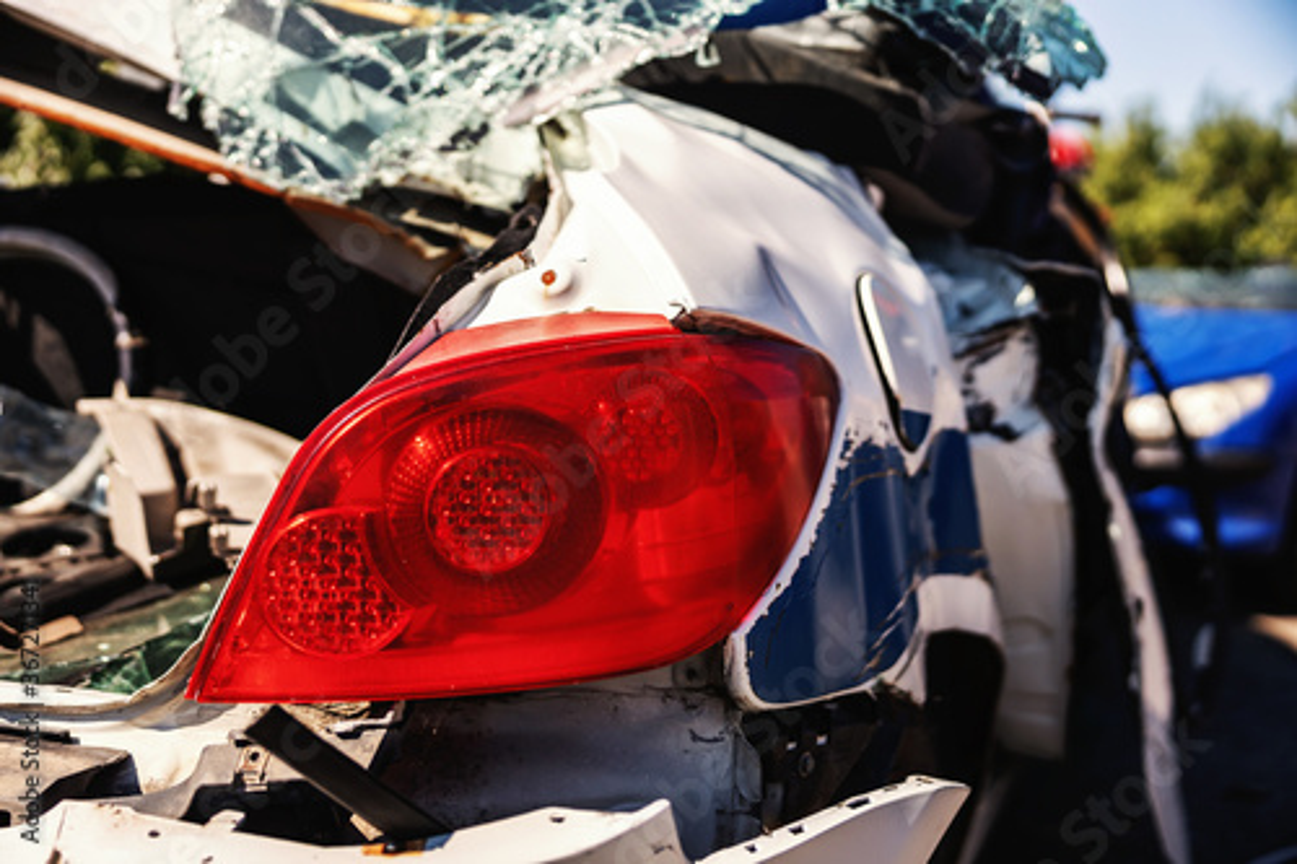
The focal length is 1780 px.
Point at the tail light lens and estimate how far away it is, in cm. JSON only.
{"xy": [527, 512], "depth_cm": 101.4}
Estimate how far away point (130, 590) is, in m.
1.35
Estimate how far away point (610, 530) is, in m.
1.02
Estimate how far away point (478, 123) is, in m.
1.34
